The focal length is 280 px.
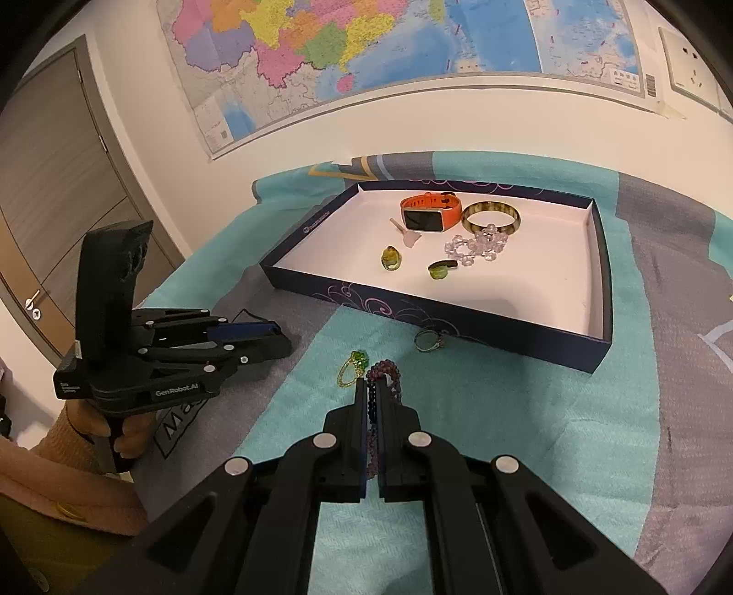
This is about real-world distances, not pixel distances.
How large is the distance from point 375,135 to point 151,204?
127.8 cm

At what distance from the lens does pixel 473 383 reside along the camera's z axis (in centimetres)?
15.6

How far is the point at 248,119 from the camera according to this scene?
1.488ft

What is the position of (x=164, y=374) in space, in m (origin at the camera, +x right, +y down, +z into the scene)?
(-0.118, 0.033, 0.130)

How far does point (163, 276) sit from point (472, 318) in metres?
1.522

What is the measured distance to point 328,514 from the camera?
12.5 cm

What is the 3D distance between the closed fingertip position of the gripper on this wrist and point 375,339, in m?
0.075

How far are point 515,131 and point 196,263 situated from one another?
531 mm

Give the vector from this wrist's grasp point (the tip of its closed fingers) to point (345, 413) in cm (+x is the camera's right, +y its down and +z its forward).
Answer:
(-0.9, -0.2, -3.2)

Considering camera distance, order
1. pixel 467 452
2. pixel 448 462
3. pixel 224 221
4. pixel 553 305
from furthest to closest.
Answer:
1. pixel 224 221
2. pixel 553 305
3. pixel 467 452
4. pixel 448 462

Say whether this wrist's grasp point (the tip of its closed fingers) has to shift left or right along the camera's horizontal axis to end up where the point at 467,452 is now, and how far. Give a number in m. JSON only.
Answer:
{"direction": "right", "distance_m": 0.051}

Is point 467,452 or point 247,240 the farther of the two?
point 247,240

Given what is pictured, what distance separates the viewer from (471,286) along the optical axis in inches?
8.17

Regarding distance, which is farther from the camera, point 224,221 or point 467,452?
point 224,221

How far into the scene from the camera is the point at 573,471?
9.9 cm

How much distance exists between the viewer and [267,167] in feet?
1.773

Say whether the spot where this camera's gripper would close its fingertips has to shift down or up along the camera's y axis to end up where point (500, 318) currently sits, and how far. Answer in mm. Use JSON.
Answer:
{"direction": "up", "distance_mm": 36}

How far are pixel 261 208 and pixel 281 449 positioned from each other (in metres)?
0.493

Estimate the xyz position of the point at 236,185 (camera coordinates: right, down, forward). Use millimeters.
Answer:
(-357, -358, 648)

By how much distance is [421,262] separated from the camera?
244mm

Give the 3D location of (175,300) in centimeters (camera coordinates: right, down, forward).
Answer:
(-29.4, -2.5, 35.8)

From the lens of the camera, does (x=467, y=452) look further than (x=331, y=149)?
No

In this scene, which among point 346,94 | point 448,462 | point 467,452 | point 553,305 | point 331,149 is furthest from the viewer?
point 331,149

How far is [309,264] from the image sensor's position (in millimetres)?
289

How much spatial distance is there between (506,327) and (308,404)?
0.134 m

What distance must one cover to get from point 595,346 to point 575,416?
1.59 inches

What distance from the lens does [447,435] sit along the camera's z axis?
0.457ft
